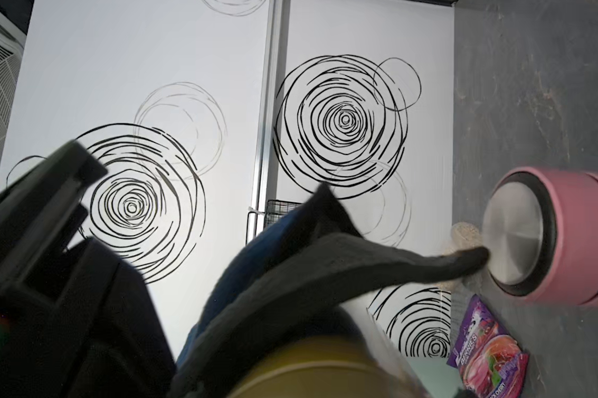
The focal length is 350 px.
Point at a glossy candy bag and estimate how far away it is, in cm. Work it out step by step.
Pixel: (487, 356)
Endpoints: (462, 381), (513, 338)
Size in the image = √((513 − 462)² + (381 − 338)²) = 67 px
Real size ≈ 10.5 cm
Depth = focal length × real size / size in the image = 350 × 10.5 / 67 = 54.9 cm
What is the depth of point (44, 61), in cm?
76.6
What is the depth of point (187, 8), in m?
0.810
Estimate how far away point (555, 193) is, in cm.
15.8
